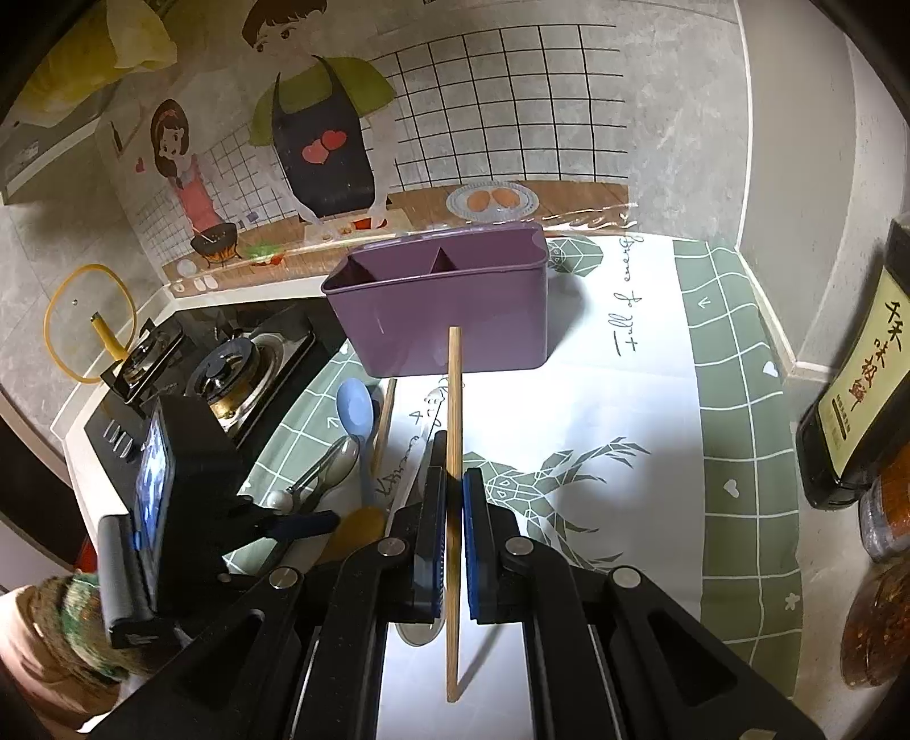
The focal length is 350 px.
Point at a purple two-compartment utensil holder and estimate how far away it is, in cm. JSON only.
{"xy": [396, 294], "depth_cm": 26.5}
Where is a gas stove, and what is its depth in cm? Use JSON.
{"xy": [251, 358], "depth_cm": 37.1}
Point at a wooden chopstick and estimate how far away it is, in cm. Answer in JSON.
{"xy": [384, 427], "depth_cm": 30.3}
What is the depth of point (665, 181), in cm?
28.3
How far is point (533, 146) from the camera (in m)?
0.313
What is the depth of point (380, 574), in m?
0.069
